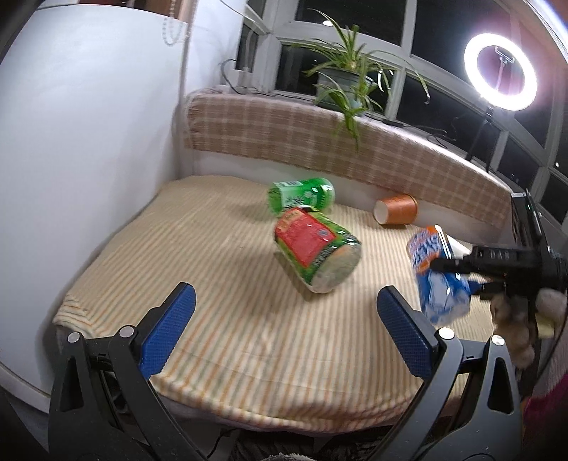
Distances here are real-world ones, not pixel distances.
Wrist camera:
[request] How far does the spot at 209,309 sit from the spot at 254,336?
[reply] Around 5.9 cm
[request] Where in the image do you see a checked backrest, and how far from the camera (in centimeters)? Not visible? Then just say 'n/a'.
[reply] 319,142, 43.1 cm
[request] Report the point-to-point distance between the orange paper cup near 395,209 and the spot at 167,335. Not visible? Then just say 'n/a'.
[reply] Around 44.5 cm
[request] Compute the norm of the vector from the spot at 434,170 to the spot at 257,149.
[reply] Around 41.0 cm
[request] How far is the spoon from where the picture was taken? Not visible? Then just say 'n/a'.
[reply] n/a
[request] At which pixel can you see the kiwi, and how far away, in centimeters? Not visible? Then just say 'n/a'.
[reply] n/a
